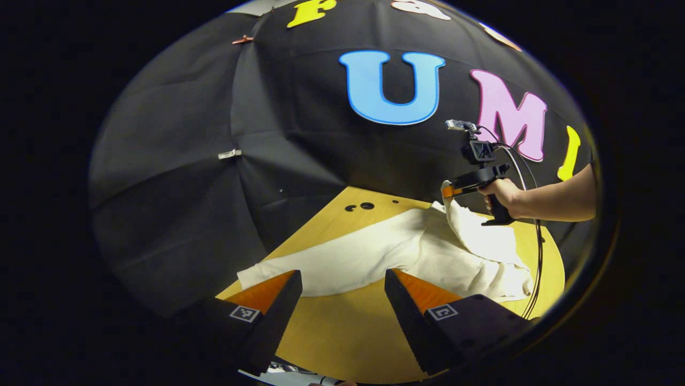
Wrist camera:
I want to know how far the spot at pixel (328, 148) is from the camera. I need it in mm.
Approximately 649 mm.
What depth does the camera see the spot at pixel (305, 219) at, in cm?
I'd estimate 78.2 cm.
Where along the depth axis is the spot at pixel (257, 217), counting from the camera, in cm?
Looks like 71.0 cm.
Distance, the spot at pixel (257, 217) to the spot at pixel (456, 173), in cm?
Looks like 84.4 cm.
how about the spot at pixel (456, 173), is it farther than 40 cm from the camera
Yep.
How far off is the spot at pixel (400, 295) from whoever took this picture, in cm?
Maybe 10.4 cm.
